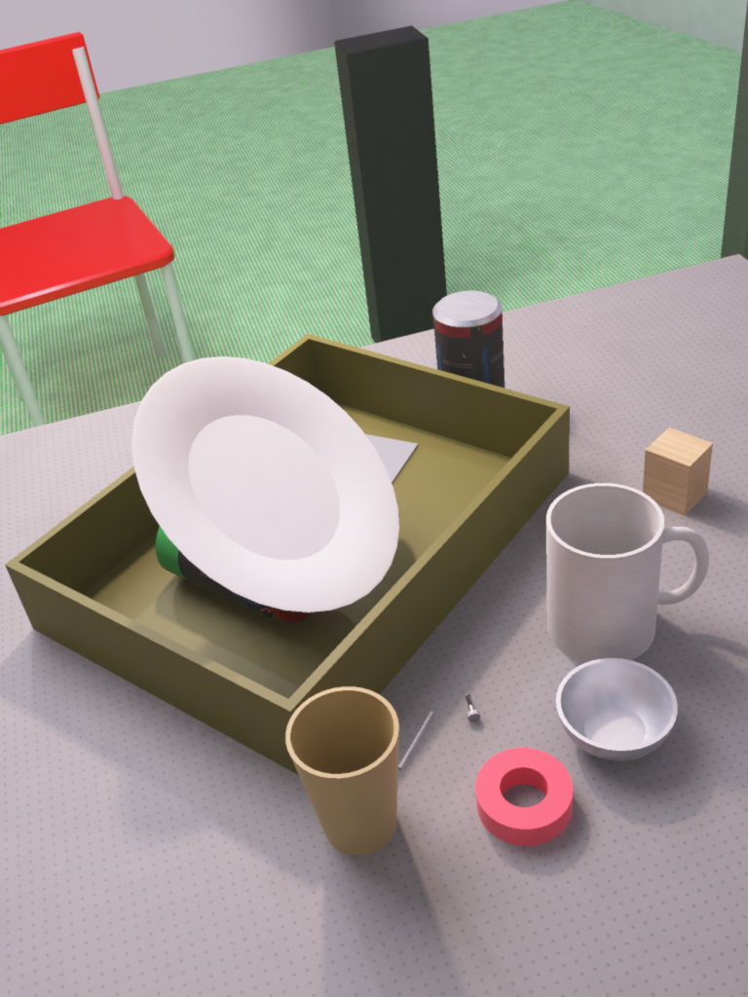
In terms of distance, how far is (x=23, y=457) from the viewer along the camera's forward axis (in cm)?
111.3

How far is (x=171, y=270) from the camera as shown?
2411mm

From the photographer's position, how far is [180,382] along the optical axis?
0.848 metres

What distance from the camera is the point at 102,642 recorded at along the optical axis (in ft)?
2.733

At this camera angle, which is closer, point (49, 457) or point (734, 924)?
point (734, 924)

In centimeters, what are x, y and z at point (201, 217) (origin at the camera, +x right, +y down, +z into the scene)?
(-59.4, -96.6, 365.5)

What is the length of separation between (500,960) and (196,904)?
0.198 meters

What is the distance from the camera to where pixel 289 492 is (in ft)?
2.835

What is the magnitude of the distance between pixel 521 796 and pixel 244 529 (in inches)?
11.20

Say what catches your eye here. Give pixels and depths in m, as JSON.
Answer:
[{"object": "plate", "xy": [265, 484], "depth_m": 0.854}]

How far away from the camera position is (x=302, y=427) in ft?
2.977

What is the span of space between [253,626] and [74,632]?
0.143 m

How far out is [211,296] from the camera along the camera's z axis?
125.64 inches

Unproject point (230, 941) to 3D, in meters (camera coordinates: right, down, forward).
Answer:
(-0.090, 0.278, 0.667)

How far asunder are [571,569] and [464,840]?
0.663ft

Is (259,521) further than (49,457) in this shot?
No

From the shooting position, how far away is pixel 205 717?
2.618ft
